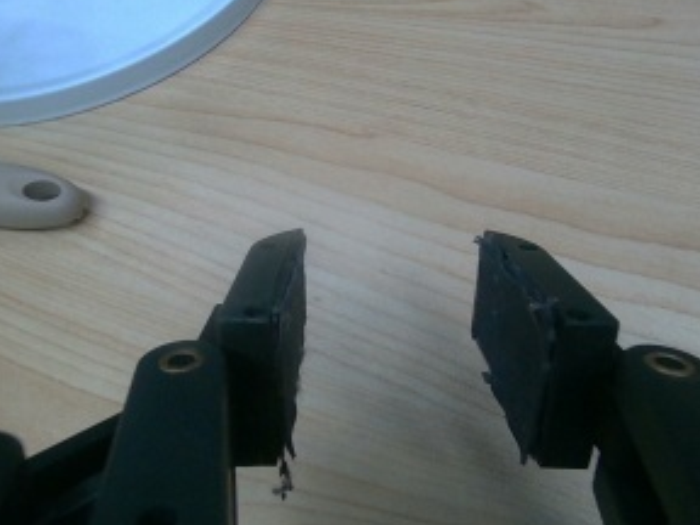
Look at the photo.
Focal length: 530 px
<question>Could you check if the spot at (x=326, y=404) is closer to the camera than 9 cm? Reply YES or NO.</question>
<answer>NO</answer>
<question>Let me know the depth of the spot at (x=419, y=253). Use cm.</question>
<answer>16.3 cm</answer>
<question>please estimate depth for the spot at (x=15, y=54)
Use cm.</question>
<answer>23.0 cm</answer>
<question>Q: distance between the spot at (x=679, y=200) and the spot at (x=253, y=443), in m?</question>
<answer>0.151 m</answer>
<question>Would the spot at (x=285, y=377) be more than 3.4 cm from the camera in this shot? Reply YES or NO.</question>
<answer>YES</answer>
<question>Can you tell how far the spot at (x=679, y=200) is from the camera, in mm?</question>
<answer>164 mm</answer>
